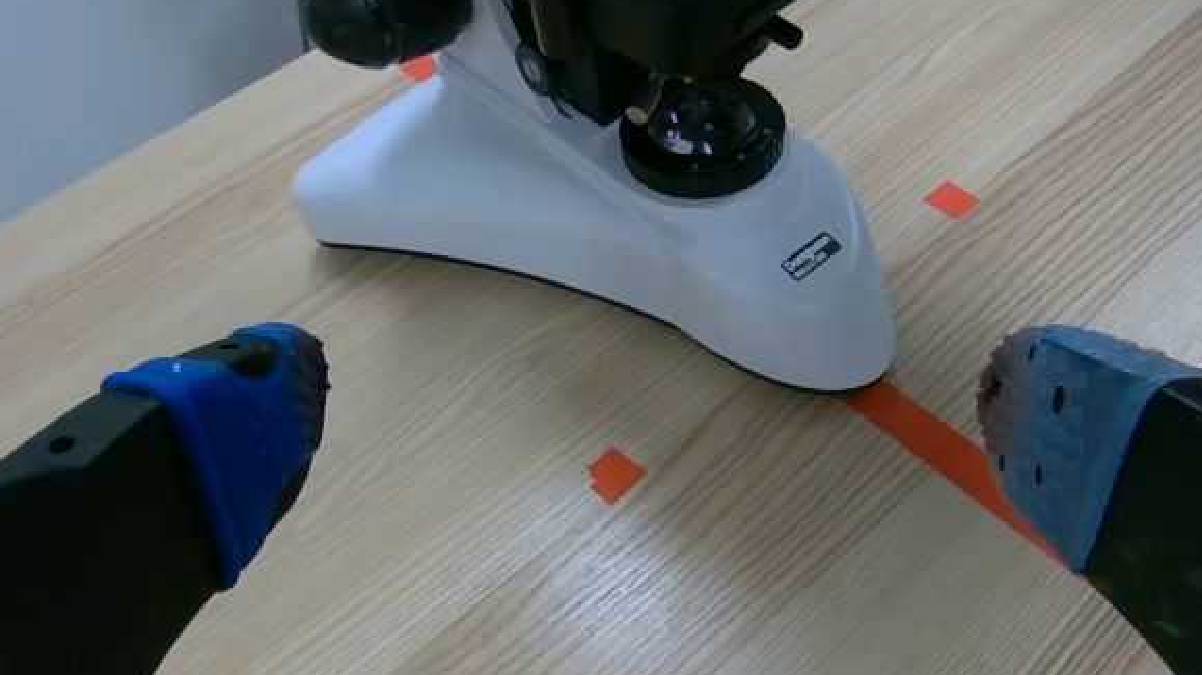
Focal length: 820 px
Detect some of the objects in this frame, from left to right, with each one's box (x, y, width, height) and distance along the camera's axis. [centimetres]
- orange tape piece: [588, 447, 58, 58]; 32.7 cm
- orange tape piece: [849, 382, 212, 181]; 32.4 cm
- orange tape piece: [926, 181, 54, 39]; 39.0 cm

